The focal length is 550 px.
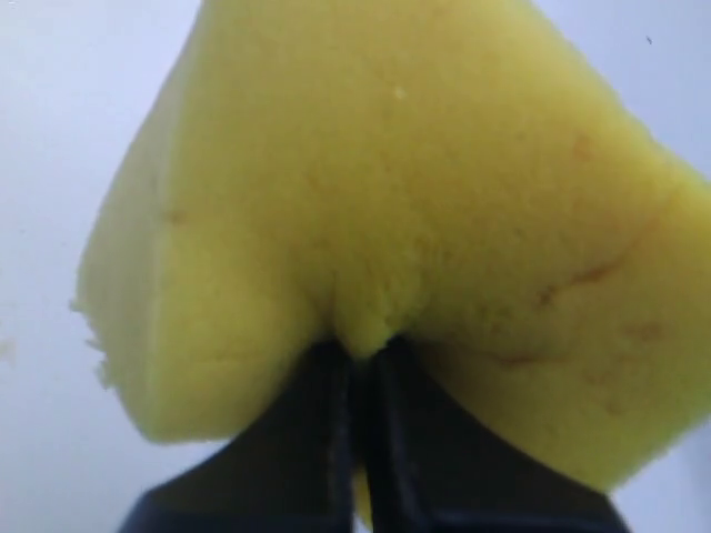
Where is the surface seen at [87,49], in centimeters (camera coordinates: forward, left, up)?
(31.6, 15.2, 11.0)

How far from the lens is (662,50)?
401 mm

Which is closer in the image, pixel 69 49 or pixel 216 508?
pixel 216 508

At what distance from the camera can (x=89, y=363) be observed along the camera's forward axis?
0.953 feet

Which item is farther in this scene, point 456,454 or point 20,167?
point 20,167

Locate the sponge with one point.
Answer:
(400, 200)

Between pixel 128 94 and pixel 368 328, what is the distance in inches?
10.56

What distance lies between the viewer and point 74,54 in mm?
314

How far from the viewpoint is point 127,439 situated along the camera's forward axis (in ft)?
0.945

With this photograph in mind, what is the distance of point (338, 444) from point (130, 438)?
25.8 centimetres

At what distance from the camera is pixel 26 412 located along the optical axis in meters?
0.281

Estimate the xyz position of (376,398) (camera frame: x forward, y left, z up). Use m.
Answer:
(0.091, -0.004, -0.026)

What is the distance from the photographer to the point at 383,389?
0.287ft

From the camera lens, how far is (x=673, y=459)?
357mm

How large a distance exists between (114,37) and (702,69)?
1.327ft

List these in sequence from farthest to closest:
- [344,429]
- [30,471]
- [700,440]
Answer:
[700,440]
[30,471]
[344,429]

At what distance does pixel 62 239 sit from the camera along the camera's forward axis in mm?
297

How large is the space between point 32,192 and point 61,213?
0.061 feet
